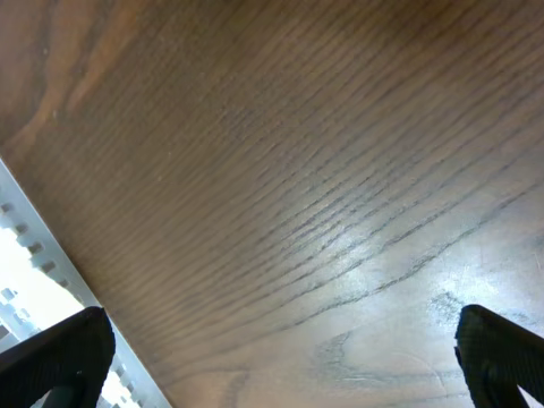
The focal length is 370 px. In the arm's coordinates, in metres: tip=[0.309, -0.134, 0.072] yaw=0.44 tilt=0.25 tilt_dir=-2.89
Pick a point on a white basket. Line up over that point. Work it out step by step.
White basket: pixel (2, 287)
Spot straight below the gripper: (324, 211)
Offset right in the image ≈ -0.167 m
Offset up in the image ≈ -0.050 m
Image right, in the arm's axes = (cos(yaw), sin(yaw)) = (cos(0.44), sin(0.44)) = (0.905, 0.426)
Image up, in the arm's axes = (-sin(yaw), cos(yaw)) = (-0.426, 0.905)
Move = offset right · image right + offset up · image up = -0.167 · (0.905, 0.426) + (-0.050) · (-0.426, 0.905) = (-0.130, -0.116) m
Target = tip + move = (0.309, -0.134) + (-0.130, -0.116) = (0.179, -0.250) m
Length of the move = √((-0.130)² + (-0.116)²) = 0.174 m
Lined up to begin with (within 0.02 m)? 0.174 ≥ 0.02, so no
